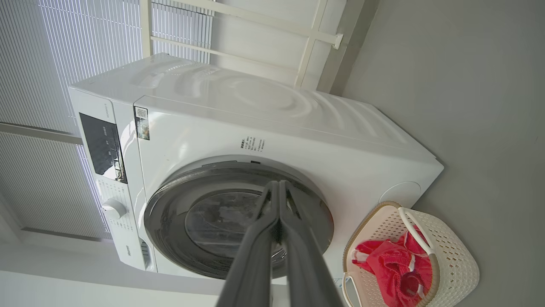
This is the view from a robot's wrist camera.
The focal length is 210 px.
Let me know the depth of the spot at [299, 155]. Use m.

0.463 metres.

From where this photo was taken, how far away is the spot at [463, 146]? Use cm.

48.7 centimetres.

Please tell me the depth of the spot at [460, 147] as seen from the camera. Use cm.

49.2 centimetres.

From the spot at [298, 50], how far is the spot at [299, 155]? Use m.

1.067 metres.

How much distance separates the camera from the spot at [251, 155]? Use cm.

46.5 centimetres.

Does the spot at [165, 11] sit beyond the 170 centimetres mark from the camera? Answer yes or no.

No.

